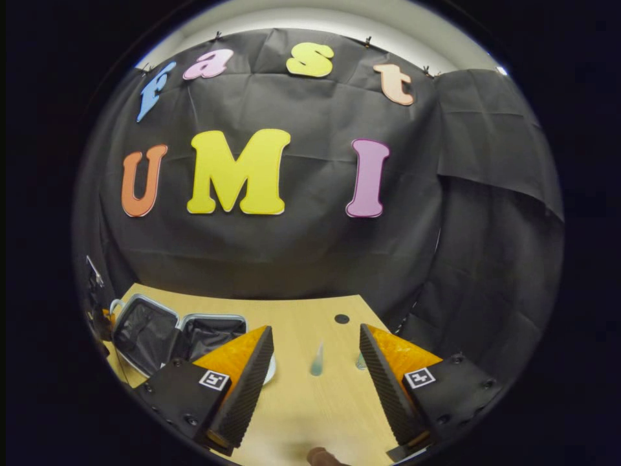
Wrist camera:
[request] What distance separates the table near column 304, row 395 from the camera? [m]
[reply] 0.362 m.
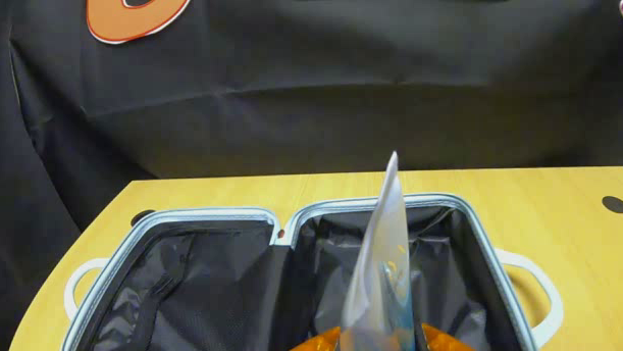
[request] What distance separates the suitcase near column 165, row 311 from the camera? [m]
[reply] 0.298 m.
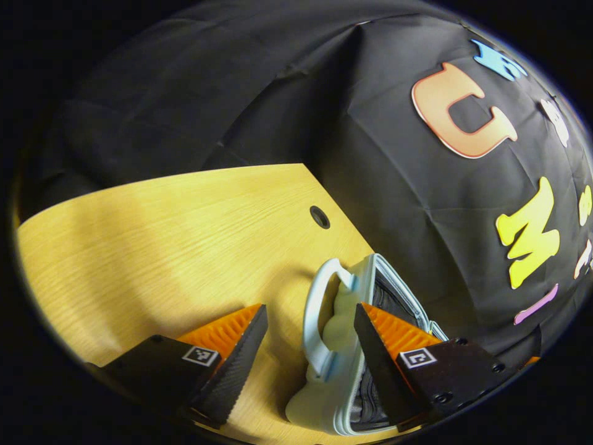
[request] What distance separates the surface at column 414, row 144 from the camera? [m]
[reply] 0.342 m.
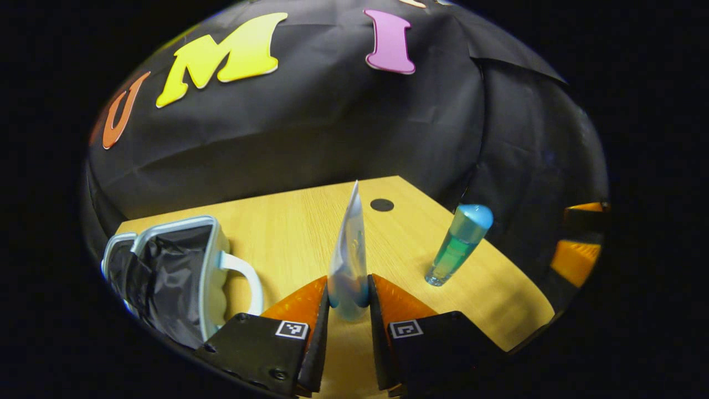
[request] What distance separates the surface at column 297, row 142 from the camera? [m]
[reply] 0.360 m.
